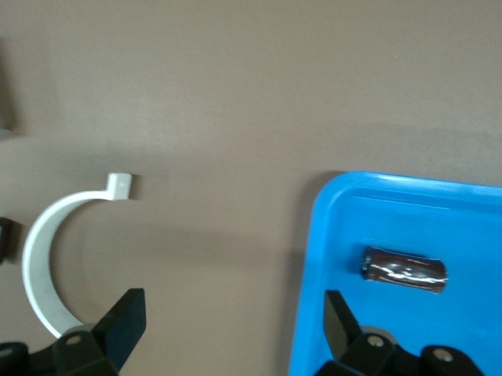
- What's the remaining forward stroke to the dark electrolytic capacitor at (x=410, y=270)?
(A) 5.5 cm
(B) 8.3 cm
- B
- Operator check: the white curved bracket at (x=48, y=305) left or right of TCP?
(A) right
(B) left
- B
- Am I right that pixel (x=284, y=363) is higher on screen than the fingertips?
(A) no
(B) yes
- A
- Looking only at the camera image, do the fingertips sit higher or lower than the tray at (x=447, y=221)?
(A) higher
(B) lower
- B
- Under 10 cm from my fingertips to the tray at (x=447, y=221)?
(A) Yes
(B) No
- B
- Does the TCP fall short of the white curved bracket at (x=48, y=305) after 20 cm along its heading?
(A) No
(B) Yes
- A
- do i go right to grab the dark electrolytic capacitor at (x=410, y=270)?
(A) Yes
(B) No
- A
